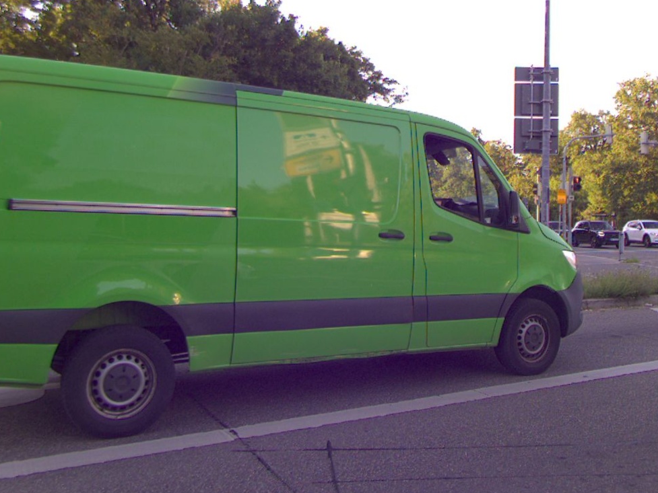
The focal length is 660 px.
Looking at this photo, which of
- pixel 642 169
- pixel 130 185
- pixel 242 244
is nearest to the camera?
pixel 130 185

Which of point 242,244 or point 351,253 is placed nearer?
point 242,244

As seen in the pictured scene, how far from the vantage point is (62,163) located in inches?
166

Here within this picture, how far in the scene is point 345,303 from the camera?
519 cm

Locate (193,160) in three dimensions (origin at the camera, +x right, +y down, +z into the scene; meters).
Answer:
(-0.93, -0.58, 4.62)

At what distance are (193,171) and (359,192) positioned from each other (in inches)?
52.0

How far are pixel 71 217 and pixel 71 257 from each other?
0.79ft

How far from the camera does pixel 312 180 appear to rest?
5.02m

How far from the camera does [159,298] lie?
14.7 feet

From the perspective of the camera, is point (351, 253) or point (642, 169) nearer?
point (351, 253)

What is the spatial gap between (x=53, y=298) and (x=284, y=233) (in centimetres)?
157

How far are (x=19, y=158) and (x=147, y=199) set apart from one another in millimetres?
783

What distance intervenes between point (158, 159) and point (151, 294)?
0.86 m

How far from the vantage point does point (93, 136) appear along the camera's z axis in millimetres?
4297

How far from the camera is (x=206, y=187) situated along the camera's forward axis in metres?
4.65

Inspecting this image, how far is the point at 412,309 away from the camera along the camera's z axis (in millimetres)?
5452

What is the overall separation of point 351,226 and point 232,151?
108 centimetres

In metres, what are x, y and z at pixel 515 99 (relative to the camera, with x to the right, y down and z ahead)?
(9.19, -6.95, 31.79)

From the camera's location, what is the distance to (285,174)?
4932 mm

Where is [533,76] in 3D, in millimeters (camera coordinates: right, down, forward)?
(10059, -8046, 31673)

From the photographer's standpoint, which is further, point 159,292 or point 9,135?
point 159,292

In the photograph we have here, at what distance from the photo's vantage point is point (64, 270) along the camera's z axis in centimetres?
422

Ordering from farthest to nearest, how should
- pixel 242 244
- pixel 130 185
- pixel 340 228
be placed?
pixel 340 228 → pixel 242 244 → pixel 130 185
